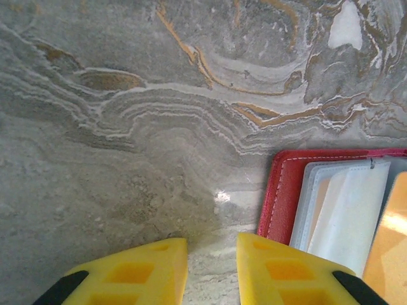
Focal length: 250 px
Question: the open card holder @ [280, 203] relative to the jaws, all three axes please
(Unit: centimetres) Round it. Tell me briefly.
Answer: 3 centimeters right, 1 centimeter up and 1 centimeter forward to reach the open card holder @ [280, 203].

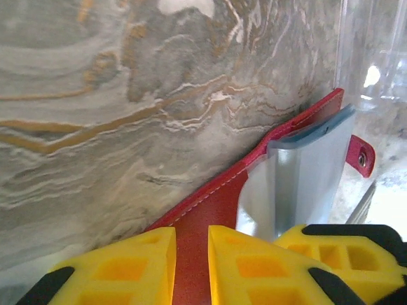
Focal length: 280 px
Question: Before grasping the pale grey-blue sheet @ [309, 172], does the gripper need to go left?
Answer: No.

